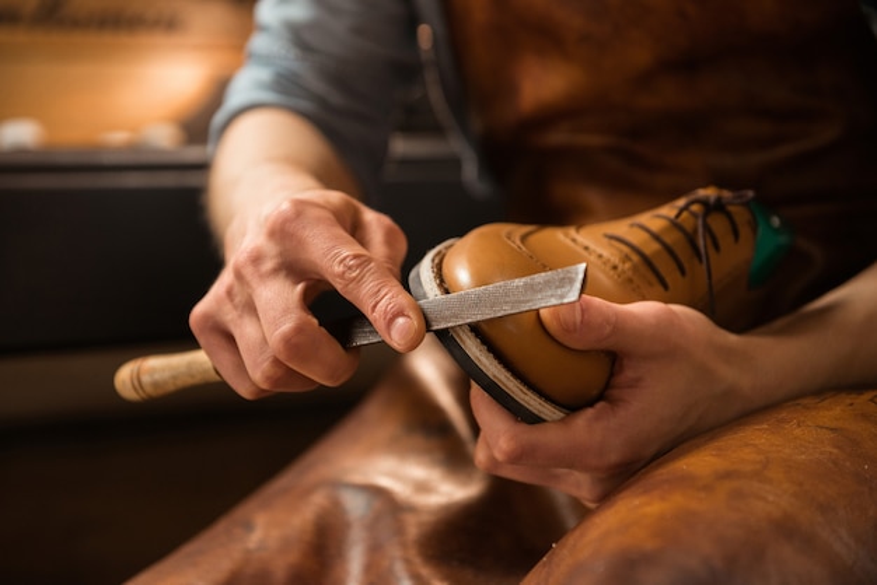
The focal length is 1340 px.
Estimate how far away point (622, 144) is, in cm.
91.5
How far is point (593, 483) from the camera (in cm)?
67.5
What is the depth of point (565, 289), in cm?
60.3
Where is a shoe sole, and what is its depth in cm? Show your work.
Location: (479, 350)
Edge pixels: (415, 266), (535, 421)
Span in pixels = sqrt((535 - 415)^2 + (421 - 266)^2) = 196 px
Real span: about 9.4 cm
Depth = focal length * real span / span in pixels = 1340 * 9.4 / 196 = 64.3 cm
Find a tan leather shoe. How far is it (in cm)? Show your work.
Location: (617, 272)
Edge pixels: (443, 339), (782, 227)
Span in pixels = sqrt((782 - 443)^2 + (339 - 227)^2) = 357 px
Real span: about 19.0 cm
Depth = focal length * real span / span in pixels = 1340 * 19.0 / 357 = 71.3 cm
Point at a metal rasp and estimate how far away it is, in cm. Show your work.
Location: (362, 330)
Edge pixels: (118, 385), (580, 280)
Span in pixels = sqrt((580 - 118)^2 + (385 - 280)^2) = 474 px
Real span: about 22.7 cm
Depth = focal length * real span / span in pixels = 1340 * 22.7 / 474 = 64.2 cm
